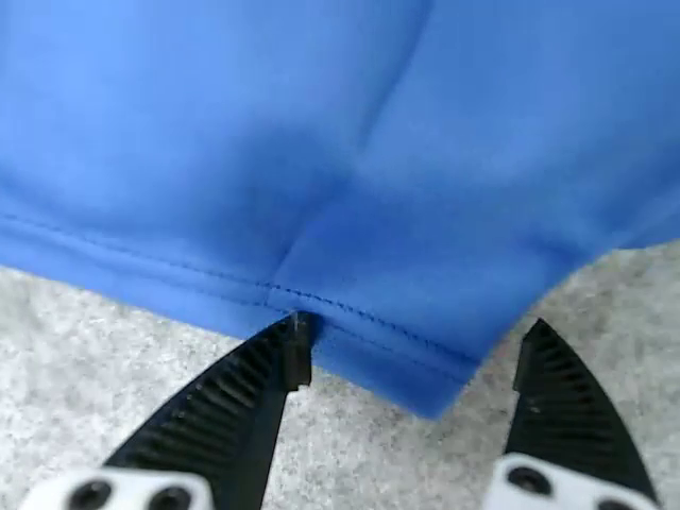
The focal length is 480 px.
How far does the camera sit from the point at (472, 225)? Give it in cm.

about 12.1cm

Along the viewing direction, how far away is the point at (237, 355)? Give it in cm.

about 10.8cm

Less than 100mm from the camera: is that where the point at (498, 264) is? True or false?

false

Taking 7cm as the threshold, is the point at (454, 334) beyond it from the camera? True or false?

true

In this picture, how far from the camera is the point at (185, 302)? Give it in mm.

about 130mm

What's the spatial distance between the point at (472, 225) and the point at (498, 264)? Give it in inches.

about 0.5in

